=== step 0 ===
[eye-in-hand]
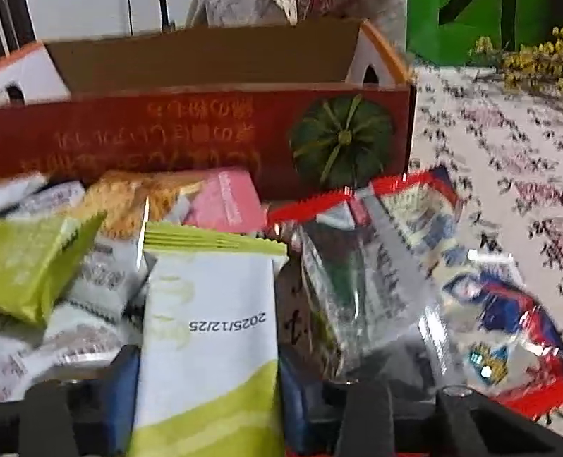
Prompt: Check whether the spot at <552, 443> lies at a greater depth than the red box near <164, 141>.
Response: no

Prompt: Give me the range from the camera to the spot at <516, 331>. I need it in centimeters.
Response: The depth is 15.7cm.

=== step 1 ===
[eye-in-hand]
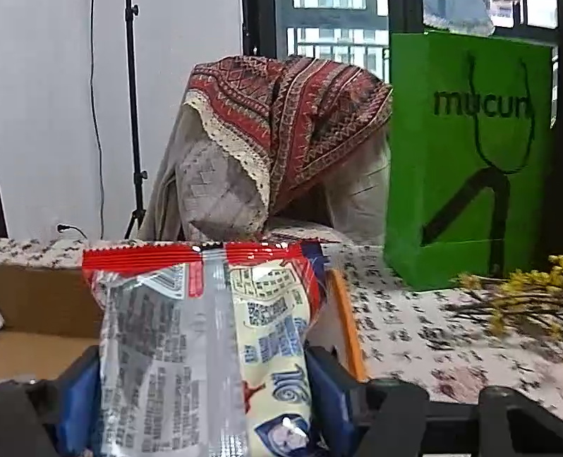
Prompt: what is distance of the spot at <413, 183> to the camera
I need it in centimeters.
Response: The camera is 54.4cm from the spot at <413, 183>.

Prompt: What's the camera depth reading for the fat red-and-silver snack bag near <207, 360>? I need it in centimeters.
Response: Its depth is about 12.7cm.

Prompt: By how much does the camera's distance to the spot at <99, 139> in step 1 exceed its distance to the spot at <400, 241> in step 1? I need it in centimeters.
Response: Just about 121.6cm.

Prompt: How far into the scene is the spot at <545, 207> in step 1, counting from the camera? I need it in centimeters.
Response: It's 54.2cm away.

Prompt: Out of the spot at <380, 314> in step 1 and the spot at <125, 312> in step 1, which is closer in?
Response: The spot at <125, 312> in step 1 is closer to the camera.

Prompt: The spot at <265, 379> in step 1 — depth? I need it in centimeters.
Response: It's about 12.4cm away.

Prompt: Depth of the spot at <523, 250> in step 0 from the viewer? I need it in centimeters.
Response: 26.4cm or so.

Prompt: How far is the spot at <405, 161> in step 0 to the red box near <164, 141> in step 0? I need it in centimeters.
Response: It's about 13.8cm.

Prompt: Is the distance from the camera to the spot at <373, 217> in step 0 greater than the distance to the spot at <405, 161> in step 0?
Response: no

